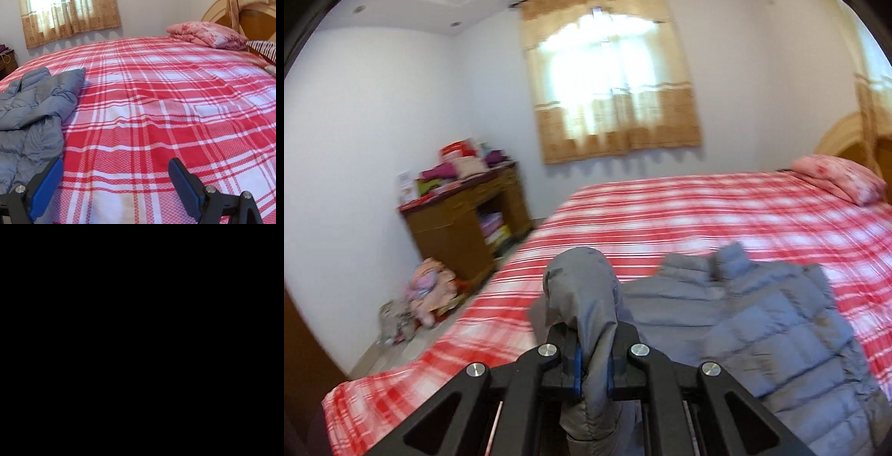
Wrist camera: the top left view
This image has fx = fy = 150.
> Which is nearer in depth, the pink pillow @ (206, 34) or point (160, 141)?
point (160, 141)
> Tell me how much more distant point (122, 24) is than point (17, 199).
183.4 centimetres
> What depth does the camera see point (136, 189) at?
13.7 centimetres
